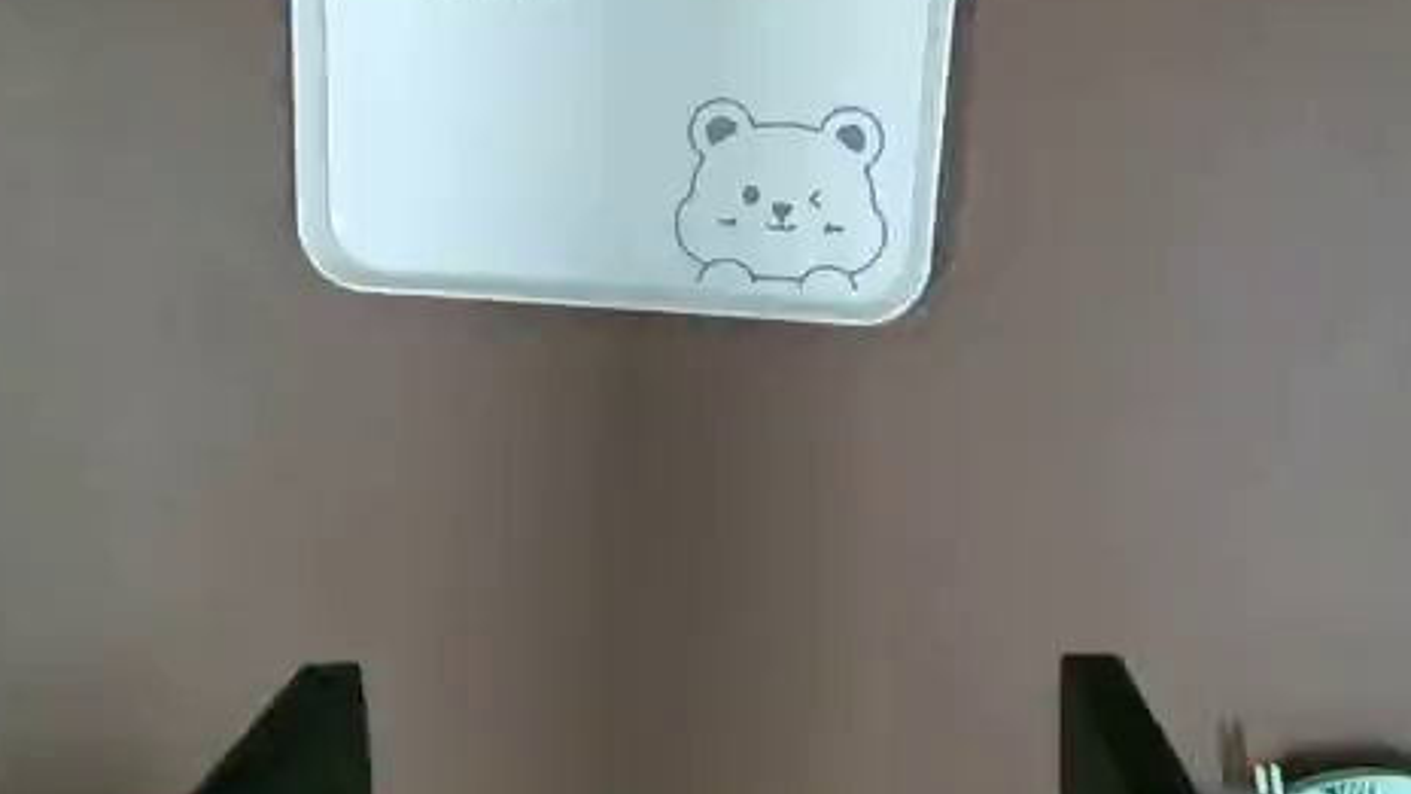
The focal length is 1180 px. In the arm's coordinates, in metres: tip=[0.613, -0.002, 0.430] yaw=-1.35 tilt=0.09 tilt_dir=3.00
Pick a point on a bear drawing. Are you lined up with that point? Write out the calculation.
Bear drawing: pixel (780, 208)
Where the gripper would land: (801, 190)
Error right in the picture ≈ -0.011 m
Error up in the picture ≈ -0.009 m
Picture right, in the arm's axes = (cos(yaw), sin(yaw)) = (cos(-1.35), sin(-1.35)) = (0.219, -0.976)
Picture up, in the arm's axes = (-sin(yaw), cos(yaw)) = (0.976, 0.219)
Move = error right × picture right + error up × picture up = -0.011 × (0.219, -0.976) + (-0.009) × (0.976, 0.219) = (-0.011, 0.009) m
Target = tip + move = (0.613, -0.002) + (-0.011, 0.009) = (0.602, 0.007) m
Distance to move = √((-0.011)² + 0.009²) = 0.014 m
Lined up (within 0.02 m)? 0.014 < 0.02, so yes
